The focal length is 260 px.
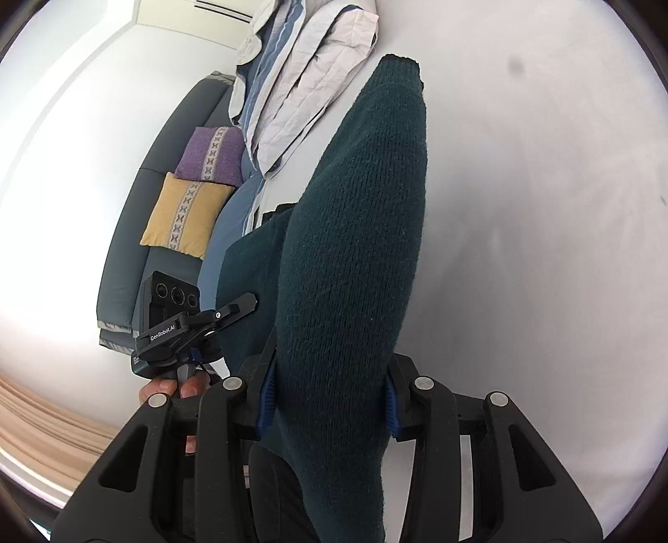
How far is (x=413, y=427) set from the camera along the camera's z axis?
0.06 meters

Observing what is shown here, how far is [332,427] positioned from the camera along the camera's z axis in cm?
8.0

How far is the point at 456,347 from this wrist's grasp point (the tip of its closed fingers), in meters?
0.17

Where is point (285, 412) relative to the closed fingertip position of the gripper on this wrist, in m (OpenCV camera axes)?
(-0.018, 0.020, -0.043)

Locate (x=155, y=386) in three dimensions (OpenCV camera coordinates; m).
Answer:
(-0.184, 0.127, 0.202)

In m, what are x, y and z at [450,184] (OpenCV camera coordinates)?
(0.157, -0.105, 0.294)

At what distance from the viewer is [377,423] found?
3.22 inches

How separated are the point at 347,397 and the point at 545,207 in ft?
0.82

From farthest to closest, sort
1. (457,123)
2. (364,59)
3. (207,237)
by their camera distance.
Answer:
(207,237), (364,59), (457,123)

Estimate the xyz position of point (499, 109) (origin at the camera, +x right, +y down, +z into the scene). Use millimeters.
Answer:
(227, -208, 236)

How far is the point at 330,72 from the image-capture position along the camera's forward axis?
1.708ft

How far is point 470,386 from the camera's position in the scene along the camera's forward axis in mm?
200

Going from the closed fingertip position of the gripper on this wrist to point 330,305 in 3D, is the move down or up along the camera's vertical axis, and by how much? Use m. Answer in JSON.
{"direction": "up", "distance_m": 0.024}

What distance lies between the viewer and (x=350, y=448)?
80 mm

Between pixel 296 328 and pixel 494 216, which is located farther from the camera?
pixel 494 216

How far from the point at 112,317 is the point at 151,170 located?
1.00 metres

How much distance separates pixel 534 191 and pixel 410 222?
0.725 ft

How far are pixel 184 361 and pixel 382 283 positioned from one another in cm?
22.3

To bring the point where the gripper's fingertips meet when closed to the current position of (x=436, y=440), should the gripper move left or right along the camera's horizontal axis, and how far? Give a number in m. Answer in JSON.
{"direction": "right", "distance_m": 0.027}

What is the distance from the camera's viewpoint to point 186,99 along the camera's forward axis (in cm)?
140.4

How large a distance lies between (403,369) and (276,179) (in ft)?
2.86

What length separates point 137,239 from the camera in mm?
1259

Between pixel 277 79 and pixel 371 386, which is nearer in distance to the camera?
pixel 371 386

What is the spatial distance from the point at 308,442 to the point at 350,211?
88mm

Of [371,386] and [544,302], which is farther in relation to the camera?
[544,302]

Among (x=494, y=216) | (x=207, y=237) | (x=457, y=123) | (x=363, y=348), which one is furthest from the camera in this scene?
(x=207, y=237)

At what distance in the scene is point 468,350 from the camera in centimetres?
21.8
